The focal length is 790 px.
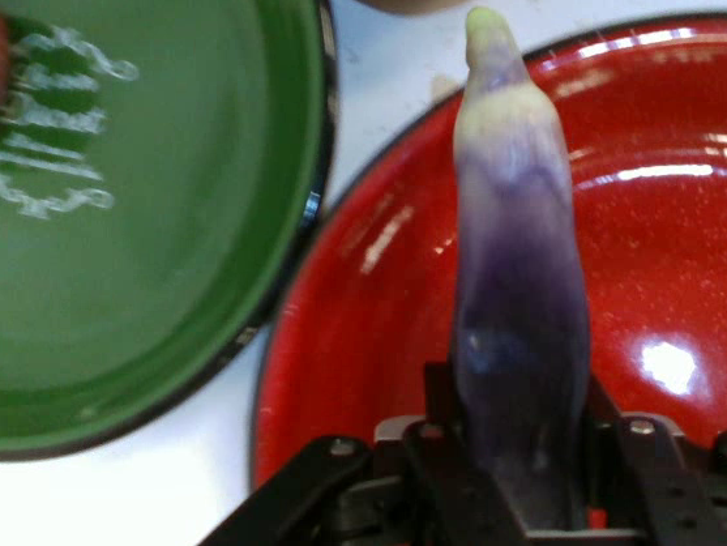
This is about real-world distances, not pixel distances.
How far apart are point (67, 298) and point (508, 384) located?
0.167 m

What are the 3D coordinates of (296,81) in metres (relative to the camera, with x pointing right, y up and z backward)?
(-0.019, 0.055, -0.225)

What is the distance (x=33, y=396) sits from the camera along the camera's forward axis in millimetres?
250

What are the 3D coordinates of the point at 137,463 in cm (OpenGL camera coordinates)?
(-7.4, -6.3, -26.2)

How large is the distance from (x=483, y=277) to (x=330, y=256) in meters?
0.071

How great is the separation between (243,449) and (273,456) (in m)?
0.045

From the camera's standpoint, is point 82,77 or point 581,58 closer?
point 581,58

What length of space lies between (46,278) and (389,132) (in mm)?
122

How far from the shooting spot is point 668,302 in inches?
9.09

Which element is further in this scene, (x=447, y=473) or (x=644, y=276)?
(x=644, y=276)

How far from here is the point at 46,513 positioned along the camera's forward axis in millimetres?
267

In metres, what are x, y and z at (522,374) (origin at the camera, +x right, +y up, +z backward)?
(0.030, -0.019, -0.148)

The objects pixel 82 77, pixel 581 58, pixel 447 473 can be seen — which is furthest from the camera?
pixel 82 77

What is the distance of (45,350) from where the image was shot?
25.8cm

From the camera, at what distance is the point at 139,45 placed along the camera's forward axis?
25.7 cm

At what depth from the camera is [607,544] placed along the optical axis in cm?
10.8

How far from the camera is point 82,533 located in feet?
0.870

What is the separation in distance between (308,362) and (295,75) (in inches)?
3.22

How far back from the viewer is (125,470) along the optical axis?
26.3cm

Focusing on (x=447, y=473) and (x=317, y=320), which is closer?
(x=447, y=473)

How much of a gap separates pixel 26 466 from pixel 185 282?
86mm

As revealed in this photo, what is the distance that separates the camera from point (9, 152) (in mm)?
265

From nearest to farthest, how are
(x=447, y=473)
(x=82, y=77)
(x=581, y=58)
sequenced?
1. (x=447, y=473)
2. (x=581, y=58)
3. (x=82, y=77)
